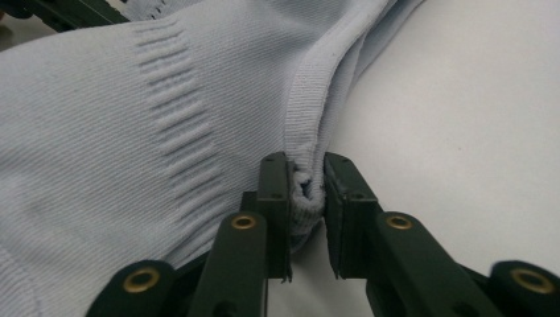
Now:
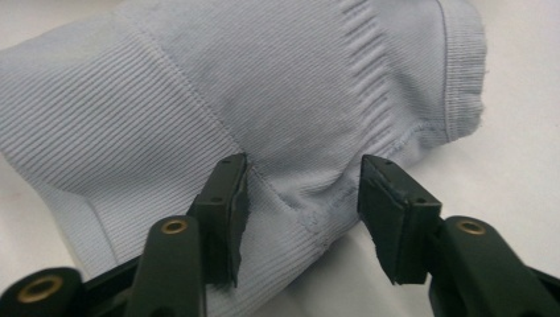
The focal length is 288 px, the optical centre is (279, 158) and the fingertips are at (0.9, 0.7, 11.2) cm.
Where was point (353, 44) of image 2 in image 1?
[163, 119]
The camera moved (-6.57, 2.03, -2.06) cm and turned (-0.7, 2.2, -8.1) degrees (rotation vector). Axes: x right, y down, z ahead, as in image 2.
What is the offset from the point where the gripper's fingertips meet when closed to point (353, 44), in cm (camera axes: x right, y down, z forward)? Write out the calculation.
Same point in image 1: (163, 119)
Lens distortion: small
Corrected for the turn = (163, 119) rotated by (0.7, -2.2, 8.1) degrees = (157, 98)
Shift in x = 157 − 353 = -196 px
Pixels from centre = 157 − 279 = -122 px
Depth = (focal length × move right − pixels from centre × move ahead) / shift = (288 × (-6.57) − (-122) × (-2.06)) / (-196) = (-1892.16 − 251.32) / (-196) = -2143.48 / (-196) = 10.9 cm
Right of the camera = (x − centre x) × depth / focal length = (353 − 279) × 10.9 / 288 = 2.8 cm
Down from the camera = (y − centre y) × depth / focal length = (44 − 158) × 10.9 / 288 = -4.3 cm
From the fingertips = (right, down, depth) − fingertips = (2.8, -4.3, 10.9) − (0.9, 0.7, 11.2) = (1.9, -5.0, -0.3) cm
Would the fingertips close on that exact spot? no
